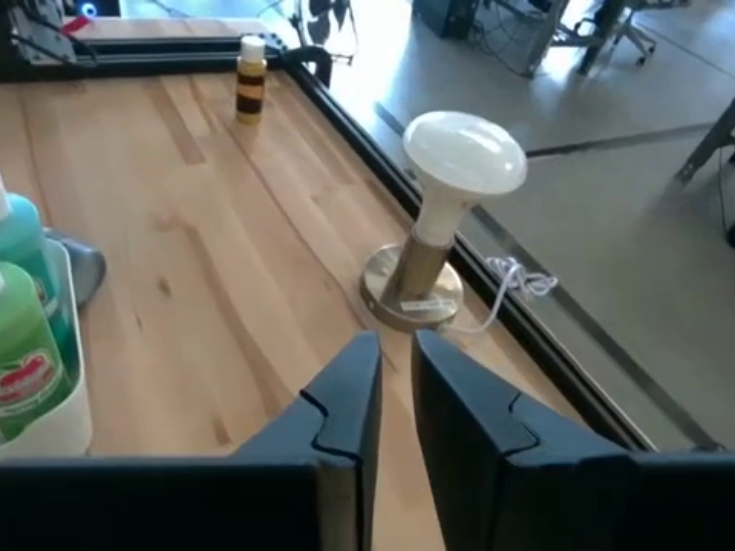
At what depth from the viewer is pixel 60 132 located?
0.536 meters

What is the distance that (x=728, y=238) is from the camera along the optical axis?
235.2 centimetres

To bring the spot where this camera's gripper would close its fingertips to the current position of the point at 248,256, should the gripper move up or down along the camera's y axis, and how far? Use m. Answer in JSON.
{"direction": "up", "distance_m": 0.036}

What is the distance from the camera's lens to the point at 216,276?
44.7cm

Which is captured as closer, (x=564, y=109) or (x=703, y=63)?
(x=564, y=109)

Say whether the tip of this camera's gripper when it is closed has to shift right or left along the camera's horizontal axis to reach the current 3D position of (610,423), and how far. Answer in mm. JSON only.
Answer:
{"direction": "right", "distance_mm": 191}

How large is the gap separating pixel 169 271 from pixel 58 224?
0.377 feet

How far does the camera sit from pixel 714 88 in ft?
12.371

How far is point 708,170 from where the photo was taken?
2818mm

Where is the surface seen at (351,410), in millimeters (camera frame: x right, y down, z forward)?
(-2, 19, 69)

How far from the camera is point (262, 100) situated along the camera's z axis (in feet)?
2.028

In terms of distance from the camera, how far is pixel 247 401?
371 millimetres

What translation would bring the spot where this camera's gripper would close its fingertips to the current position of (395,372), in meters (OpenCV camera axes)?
(0.015, 0.063, 0.309)

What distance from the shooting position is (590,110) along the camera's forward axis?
3.054 metres

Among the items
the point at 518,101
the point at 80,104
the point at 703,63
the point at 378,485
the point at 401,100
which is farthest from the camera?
the point at 703,63

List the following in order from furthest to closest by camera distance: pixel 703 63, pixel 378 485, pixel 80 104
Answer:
pixel 703 63, pixel 80 104, pixel 378 485

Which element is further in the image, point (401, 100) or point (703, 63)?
point (703, 63)

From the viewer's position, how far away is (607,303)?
1870 mm

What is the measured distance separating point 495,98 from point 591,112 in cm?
63.6

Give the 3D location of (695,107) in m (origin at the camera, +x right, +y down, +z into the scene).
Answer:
(2.258, -1.152, 3.429)

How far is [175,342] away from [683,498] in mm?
398

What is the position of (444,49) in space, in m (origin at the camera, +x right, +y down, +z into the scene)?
(0.510, -1.491, 3.284)

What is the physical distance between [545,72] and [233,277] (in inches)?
136.49

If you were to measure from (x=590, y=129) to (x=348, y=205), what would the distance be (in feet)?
9.106

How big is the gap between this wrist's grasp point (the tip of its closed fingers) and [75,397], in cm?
24.4

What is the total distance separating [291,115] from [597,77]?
11.410 feet

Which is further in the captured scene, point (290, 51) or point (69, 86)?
point (290, 51)
